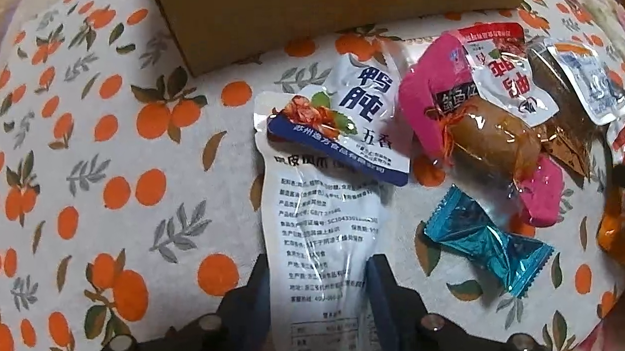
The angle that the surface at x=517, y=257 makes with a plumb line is 88 deg.
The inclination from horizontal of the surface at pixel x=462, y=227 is 37 deg.
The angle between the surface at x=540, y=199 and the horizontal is 19 deg.
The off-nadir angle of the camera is 21 deg.
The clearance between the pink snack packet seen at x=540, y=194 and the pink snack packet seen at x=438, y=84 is 5cm.
